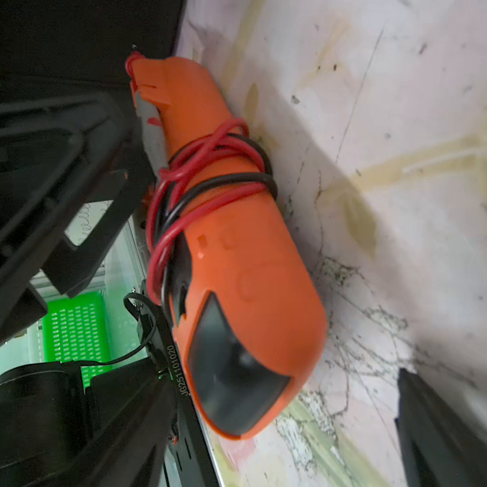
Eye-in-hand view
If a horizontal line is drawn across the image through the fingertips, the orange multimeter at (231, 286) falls above it.
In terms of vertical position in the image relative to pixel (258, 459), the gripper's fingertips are further up.
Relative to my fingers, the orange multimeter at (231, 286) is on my left.
